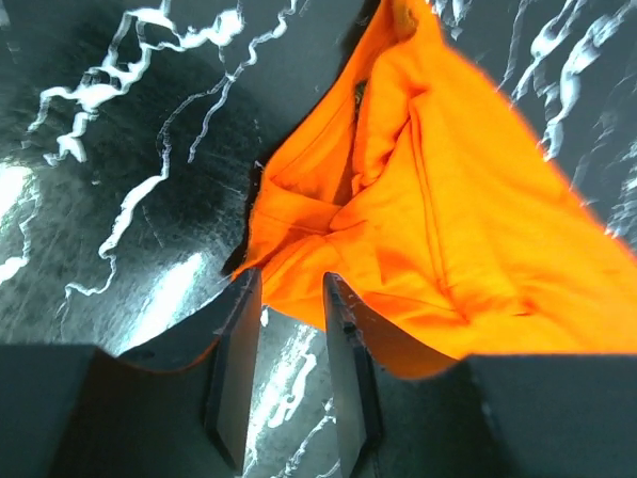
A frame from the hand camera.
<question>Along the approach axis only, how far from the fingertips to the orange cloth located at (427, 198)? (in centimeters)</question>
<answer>10.3</answer>
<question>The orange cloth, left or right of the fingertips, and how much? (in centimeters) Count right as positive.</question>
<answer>+8.3</answer>
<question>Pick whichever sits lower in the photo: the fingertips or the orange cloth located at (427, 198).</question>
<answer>the fingertips</answer>
